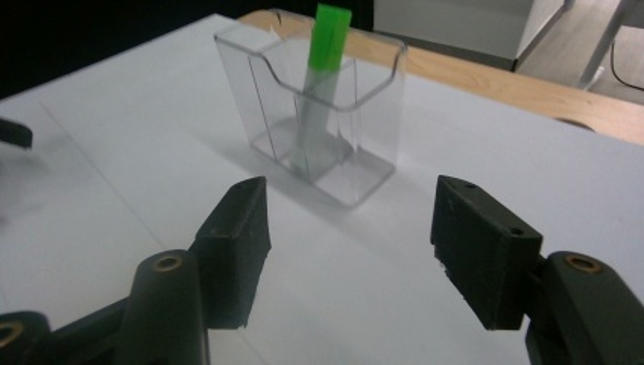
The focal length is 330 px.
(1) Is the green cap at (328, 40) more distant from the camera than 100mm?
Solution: Yes.
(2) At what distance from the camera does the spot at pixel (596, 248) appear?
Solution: 202mm from the camera.
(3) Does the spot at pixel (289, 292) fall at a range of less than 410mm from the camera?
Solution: Yes.
